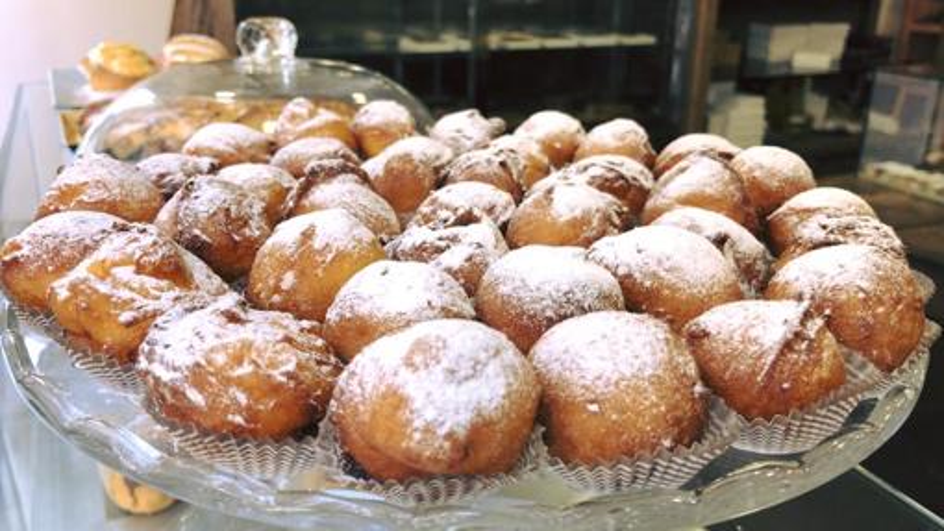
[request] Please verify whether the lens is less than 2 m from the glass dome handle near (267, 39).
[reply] yes
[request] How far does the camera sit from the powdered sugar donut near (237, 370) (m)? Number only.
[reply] 0.520
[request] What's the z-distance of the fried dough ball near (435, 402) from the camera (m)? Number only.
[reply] 0.496
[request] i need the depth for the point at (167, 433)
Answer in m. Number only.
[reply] 0.522
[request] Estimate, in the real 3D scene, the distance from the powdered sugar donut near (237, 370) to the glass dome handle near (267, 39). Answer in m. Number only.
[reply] 0.516
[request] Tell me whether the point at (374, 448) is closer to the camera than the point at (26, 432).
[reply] yes
